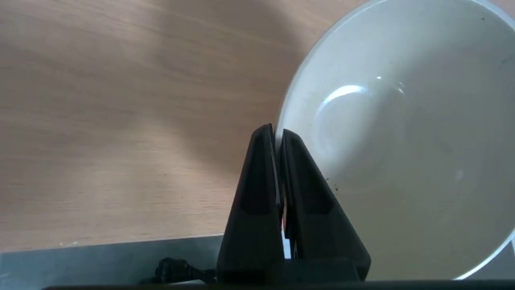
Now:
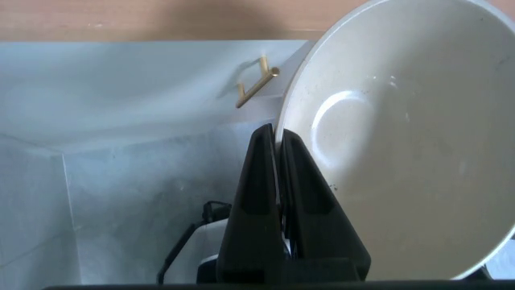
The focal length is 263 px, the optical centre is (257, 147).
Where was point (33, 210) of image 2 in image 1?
out of view
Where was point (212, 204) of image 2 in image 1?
[166, 264]
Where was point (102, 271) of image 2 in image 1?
out of view
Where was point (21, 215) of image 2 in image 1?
out of view
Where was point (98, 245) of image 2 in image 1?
out of view
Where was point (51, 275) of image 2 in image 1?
out of view
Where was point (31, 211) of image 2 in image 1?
out of view
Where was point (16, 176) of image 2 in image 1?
out of view
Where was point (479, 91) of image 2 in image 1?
out of view
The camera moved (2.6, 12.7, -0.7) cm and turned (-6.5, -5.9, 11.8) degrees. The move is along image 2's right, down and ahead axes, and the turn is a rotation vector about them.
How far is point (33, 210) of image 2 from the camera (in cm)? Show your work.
In image 1: out of view, so can't triangulate
Depth by eye ≈ 55.1 cm
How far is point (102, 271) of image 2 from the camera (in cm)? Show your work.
In image 1: out of view, so can't triangulate
Depth by eye ≈ 78.6 cm
